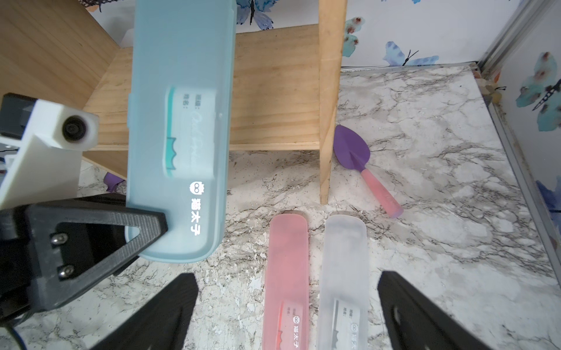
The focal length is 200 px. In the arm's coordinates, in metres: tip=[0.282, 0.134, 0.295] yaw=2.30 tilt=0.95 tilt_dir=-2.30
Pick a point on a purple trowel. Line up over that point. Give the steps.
Purple trowel: pixel (351, 148)
Going straight down, the gripper lands at: (307, 284)
Gap right in the picture ≈ 0.110 m
Gap up in the picture ≈ 0.251 m
Picture right, in the arm's axes = (cos(yaw), sin(yaw)) = (cos(2.30), sin(2.30)) = (-0.666, 0.746)
Picture up, in the arm's axes = (-sin(yaw), cos(yaw)) = (-0.746, -0.666)
Move = gap right · picture right + gap up · picture up = 0.110 · (-0.666, 0.746) + 0.251 · (-0.746, -0.666) = (-0.261, -0.085) m
Goal = tip + move = (0.282, 0.134) + (-0.261, -0.085) = (0.021, 0.049) m
Length of the move = √((-0.261)² + (-0.085)²) = 0.274 m
Lined up to begin with (within 0.02 m)? 0.274 ≥ 0.02, so no
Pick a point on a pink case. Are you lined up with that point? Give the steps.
Pink case: pixel (285, 320)
Going straight down, the gripper lands at: (307, 284)
Gap right in the picture ≈ -0.038 m
Gap up in the picture ≈ -0.050 m
Picture right, in the arm's axes = (cos(yaw), sin(yaw)) = (cos(2.30), sin(2.30)) = (-0.666, 0.746)
Picture up, in the arm's axes = (-sin(yaw), cos(yaw)) = (-0.746, -0.666)
Move = gap right · picture right + gap up · picture up = -0.038 · (-0.666, 0.746) + (-0.050) · (-0.746, -0.666) = (0.063, 0.005) m
Goal = tip + move = (0.282, 0.134) + (0.063, 0.005) = (0.345, 0.139) m
Length of the move = √(0.063² + 0.005²) = 0.063 m
Lined up (within 0.02 m)? 0.063 ≥ 0.02, so no
